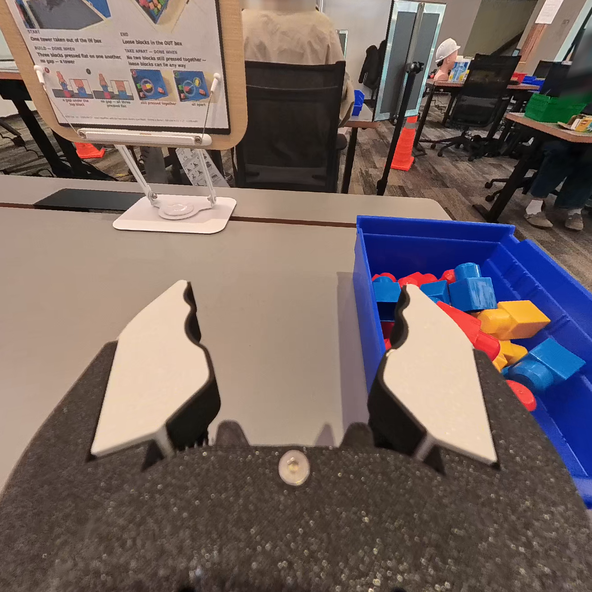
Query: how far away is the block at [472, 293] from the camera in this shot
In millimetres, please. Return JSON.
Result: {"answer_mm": 282}
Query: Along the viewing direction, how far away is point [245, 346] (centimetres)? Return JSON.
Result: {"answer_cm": 30.8}
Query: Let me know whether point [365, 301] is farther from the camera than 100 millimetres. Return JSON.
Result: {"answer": true}
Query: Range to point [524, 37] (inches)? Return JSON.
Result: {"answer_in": 188.7}
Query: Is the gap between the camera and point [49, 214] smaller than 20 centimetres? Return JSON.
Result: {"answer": false}
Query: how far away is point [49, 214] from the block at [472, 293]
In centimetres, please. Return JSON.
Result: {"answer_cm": 78.1}
